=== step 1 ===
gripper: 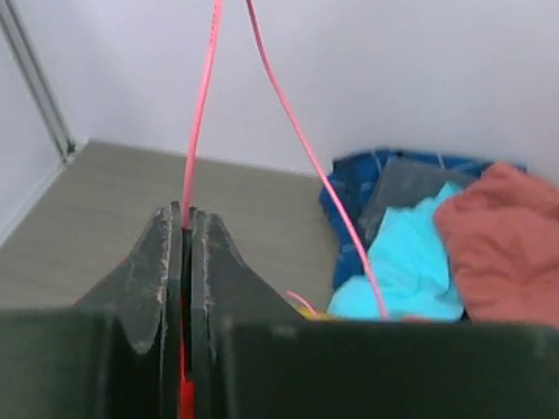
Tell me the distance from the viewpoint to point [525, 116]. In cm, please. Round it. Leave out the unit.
78

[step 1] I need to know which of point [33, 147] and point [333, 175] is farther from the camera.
point [33, 147]

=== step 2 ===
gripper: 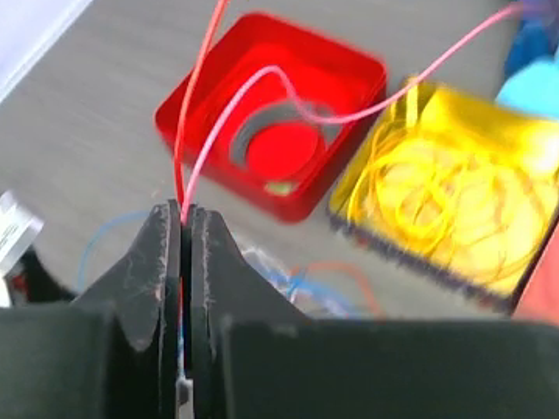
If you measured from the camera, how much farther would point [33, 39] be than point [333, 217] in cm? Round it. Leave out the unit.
27

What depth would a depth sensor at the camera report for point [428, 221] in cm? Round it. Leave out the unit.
59

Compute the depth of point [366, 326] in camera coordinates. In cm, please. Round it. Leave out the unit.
4

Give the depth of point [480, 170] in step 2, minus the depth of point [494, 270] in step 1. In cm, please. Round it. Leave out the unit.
-12

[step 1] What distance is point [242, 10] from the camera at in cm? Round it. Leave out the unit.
80

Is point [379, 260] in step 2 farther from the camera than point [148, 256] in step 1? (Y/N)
Y

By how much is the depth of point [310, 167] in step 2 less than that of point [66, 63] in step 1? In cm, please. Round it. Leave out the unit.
36

